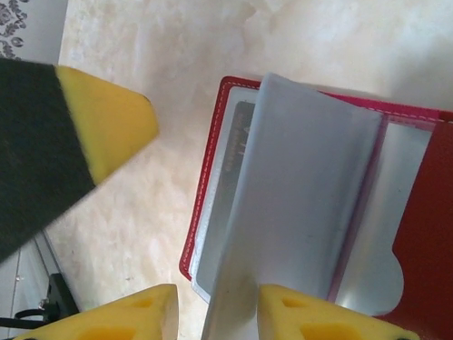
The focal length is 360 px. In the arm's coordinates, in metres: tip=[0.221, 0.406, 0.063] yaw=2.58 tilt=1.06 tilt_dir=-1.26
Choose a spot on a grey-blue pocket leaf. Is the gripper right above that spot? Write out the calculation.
Grey-blue pocket leaf: pixel (307, 181)
Going straight down, the gripper lands at: (220, 301)
Error right in the picture ≈ 0.013 m
Error up in the picture ≈ 0.032 m
Picture right, in the arm's axes = (cos(yaw), sin(yaw)) = (cos(2.58), sin(2.58)) = (-0.846, 0.533)
Picture up, in the arm's axes = (-sin(yaw), cos(yaw)) = (-0.533, -0.846)
Move = error right * picture right + error up * picture up = 0.013 * (-0.846, 0.533) + 0.032 * (-0.533, -0.846) = (-0.028, -0.020) m
Target = tip + move = (0.221, 0.406) + (-0.028, -0.020) = (0.193, 0.386) m
Distance to move = sqrt((-0.028)^2 + (-0.020)^2) = 0.034 m
Lined up (within 0.02 m)? 0.034 >= 0.02, so no
